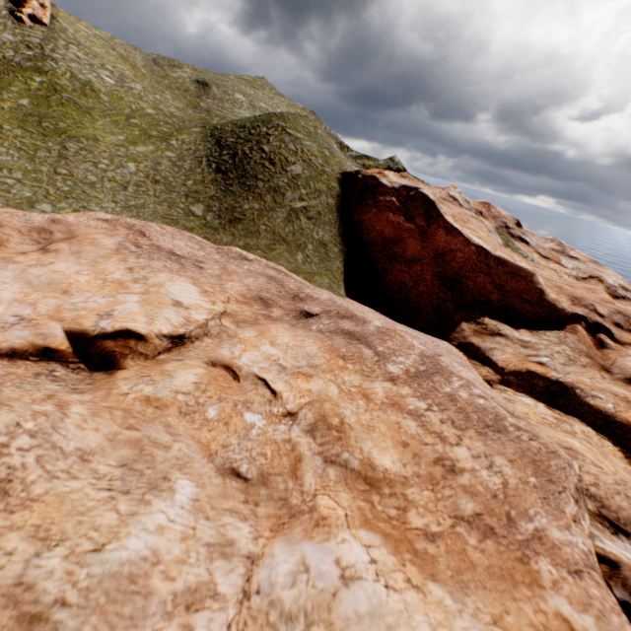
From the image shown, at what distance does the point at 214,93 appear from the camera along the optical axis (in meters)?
55.9

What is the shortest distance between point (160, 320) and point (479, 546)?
15235mm

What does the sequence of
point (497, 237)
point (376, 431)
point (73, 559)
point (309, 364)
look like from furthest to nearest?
point (497, 237), point (309, 364), point (376, 431), point (73, 559)

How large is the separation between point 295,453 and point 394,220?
81.4 ft

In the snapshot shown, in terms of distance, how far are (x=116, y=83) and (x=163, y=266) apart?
3761 centimetres

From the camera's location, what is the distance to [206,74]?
62.9 m

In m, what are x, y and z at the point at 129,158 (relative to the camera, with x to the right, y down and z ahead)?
(-17.06, -14.44, 28.97)

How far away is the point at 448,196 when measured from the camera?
37.3 meters

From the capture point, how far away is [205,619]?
771 centimetres

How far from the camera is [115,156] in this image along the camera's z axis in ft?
93.4

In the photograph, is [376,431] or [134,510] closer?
[134,510]

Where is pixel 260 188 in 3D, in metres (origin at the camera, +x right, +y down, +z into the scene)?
(-5.10, -11.80, 29.39)

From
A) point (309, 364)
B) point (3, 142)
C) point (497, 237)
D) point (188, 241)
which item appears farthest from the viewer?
point (497, 237)

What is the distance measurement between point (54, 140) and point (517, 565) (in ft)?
131

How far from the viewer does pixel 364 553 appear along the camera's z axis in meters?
9.56

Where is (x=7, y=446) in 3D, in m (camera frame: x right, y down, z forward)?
(-8.52, 3.61, 8.73)

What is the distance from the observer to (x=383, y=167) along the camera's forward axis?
51.3 m

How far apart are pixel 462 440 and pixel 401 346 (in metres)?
5.63

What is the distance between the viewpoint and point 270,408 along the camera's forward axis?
44.7 ft

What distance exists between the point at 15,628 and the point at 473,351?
2616 cm

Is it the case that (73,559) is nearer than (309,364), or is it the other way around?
(73,559)

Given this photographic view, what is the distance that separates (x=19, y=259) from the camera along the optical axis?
1725 cm
